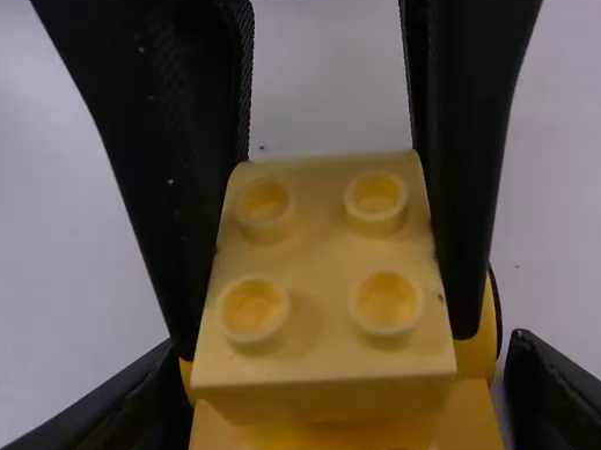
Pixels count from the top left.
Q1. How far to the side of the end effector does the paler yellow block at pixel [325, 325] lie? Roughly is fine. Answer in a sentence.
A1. It's 4mm to the left.

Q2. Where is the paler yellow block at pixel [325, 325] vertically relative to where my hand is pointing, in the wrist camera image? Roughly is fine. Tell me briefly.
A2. Estimate: 29mm up.

